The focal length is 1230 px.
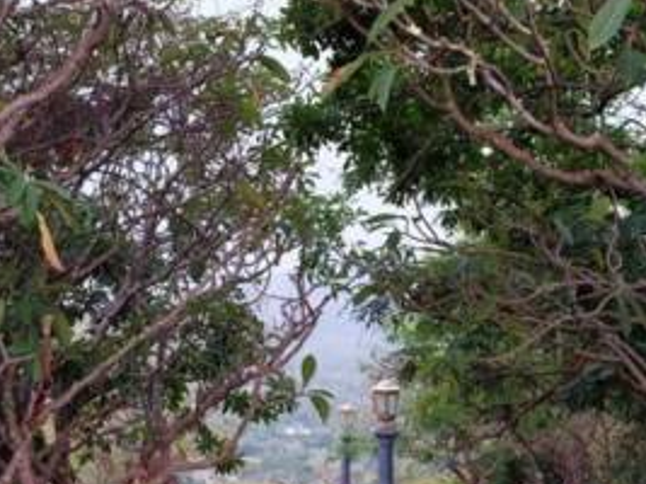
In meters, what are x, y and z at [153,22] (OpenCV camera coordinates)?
(-0.75, -0.96, 5.44)

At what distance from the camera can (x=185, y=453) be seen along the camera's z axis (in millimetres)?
6371

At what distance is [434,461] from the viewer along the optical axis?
18359 millimetres

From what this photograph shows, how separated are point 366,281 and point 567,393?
209cm

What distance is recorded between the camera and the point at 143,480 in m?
5.21

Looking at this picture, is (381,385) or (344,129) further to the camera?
(381,385)

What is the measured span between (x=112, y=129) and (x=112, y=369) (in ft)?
3.58

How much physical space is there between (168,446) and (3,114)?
2191 mm

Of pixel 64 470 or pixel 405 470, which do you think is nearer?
pixel 64 470

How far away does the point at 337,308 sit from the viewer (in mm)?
6791

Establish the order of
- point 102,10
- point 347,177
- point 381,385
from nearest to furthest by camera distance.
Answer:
point 102,10 → point 347,177 → point 381,385

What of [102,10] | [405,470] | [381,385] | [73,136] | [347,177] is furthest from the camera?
[405,470]

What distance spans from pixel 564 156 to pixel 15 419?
2805 mm

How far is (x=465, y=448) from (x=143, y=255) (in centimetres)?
1101

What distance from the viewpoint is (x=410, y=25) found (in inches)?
171

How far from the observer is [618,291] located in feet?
18.1

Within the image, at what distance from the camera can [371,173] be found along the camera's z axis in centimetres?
637

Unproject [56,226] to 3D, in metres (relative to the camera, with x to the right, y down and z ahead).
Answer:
(-1.14, -0.07, 5.24)

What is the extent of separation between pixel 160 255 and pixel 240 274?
0.39 metres

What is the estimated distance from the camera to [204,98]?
5.86 m

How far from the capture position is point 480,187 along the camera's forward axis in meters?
6.33

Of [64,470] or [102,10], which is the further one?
[64,470]

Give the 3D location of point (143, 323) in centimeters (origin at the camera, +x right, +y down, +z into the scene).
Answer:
(-83, 37, 564)
